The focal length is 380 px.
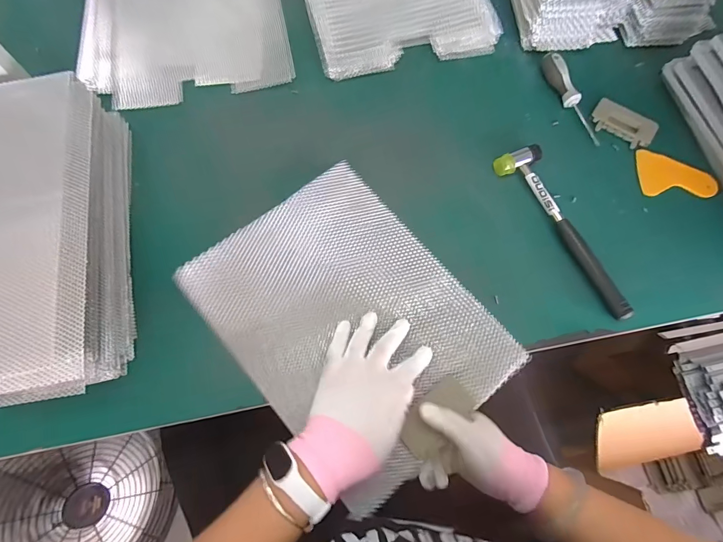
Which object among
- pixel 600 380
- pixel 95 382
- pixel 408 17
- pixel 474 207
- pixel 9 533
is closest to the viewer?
pixel 95 382

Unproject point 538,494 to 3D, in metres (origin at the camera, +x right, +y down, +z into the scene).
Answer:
(0.169, 0.213, 0.361)

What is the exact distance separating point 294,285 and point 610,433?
0.66 metres

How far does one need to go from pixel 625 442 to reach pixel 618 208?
469 mm

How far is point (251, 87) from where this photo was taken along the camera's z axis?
0.54 metres

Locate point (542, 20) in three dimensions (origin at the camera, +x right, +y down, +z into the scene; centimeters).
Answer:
(25.6, -35.3, 53.5)

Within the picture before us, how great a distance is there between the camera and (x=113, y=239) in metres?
0.44

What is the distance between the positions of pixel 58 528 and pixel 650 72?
128.3cm

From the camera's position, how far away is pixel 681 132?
1.849 ft

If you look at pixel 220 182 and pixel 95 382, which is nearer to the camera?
pixel 95 382

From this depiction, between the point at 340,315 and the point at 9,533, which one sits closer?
the point at 340,315

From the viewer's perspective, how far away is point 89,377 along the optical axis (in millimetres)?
375

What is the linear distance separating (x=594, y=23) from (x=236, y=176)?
57.2 centimetres

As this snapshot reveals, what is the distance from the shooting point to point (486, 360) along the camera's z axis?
0.42m

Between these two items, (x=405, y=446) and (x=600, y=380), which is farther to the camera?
(x=600, y=380)

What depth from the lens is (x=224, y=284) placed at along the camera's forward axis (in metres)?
0.43

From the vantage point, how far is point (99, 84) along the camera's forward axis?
1.715 ft

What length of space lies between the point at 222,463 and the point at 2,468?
1.557 feet

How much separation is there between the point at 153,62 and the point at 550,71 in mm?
576

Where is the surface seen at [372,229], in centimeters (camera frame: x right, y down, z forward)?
(1.4, -5.2, 47.7)

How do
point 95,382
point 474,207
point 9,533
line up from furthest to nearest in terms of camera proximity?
point 9,533
point 474,207
point 95,382

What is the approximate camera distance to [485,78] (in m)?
0.57

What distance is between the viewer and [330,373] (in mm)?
391
